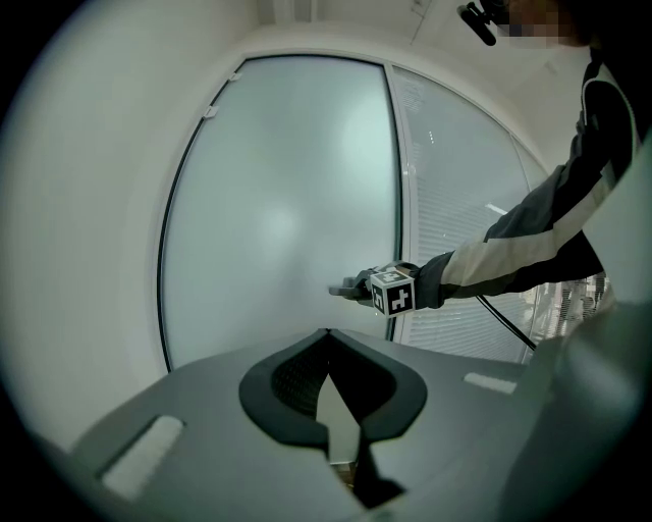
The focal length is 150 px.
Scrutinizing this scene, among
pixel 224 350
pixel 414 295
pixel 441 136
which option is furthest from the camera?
pixel 441 136

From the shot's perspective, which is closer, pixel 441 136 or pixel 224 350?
pixel 224 350

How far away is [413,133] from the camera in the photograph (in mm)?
497

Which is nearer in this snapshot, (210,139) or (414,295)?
(414,295)

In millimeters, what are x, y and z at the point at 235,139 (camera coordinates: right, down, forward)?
(-351, -459, 454)

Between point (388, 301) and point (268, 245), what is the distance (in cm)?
36.7

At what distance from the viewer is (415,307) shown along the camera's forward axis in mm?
265

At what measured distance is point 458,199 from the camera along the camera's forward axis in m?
0.502

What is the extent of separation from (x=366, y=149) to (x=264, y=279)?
578 mm

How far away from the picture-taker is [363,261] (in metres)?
0.471

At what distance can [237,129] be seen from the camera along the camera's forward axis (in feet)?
1.495

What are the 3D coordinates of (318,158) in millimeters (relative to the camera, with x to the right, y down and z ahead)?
(-29, -343, 475)

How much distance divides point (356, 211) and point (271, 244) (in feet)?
0.933

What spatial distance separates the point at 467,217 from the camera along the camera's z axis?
503 millimetres

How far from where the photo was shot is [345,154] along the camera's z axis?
19.00 inches

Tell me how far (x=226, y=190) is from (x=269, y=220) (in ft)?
0.658

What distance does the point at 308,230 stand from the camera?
46.3 cm

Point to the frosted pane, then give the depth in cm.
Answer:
(276, 215), 45.8 cm
